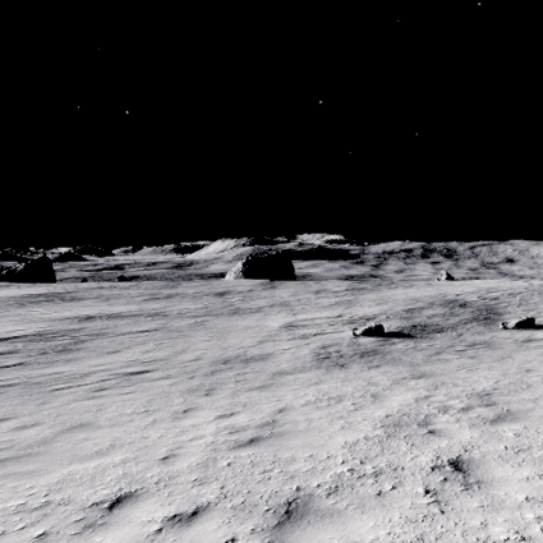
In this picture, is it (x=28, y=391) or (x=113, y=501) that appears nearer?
(x=113, y=501)

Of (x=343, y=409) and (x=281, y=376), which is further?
(x=281, y=376)

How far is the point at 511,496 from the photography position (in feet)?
14.5

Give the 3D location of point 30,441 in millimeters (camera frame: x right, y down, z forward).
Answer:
(-4427, 3068, 8039)

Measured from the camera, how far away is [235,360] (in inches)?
599

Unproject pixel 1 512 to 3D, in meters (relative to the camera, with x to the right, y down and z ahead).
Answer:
(-3.23, 2.86, 5.37)

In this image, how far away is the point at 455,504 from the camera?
4.41 meters

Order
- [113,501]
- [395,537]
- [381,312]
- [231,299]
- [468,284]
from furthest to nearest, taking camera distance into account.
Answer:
1. [468,284]
2. [231,299]
3. [381,312]
4. [113,501]
5. [395,537]

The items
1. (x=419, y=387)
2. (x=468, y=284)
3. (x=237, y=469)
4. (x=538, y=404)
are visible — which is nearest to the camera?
(x=237, y=469)

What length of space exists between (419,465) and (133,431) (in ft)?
17.5

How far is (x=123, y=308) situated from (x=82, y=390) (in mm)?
26174

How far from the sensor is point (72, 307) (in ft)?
129

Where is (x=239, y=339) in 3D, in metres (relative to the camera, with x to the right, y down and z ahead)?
(-1.51, 3.16, 20.21)

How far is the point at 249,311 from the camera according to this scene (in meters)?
32.1

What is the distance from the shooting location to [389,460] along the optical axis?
18.8ft

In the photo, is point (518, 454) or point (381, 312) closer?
point (518, 454)

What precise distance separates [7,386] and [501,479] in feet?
43.3

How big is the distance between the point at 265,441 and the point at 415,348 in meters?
10.7

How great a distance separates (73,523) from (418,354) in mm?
12278

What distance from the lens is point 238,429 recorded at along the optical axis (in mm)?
7823

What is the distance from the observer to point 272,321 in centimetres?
2631

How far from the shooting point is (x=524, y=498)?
14.3ft

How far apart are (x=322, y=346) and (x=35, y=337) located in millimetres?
15544
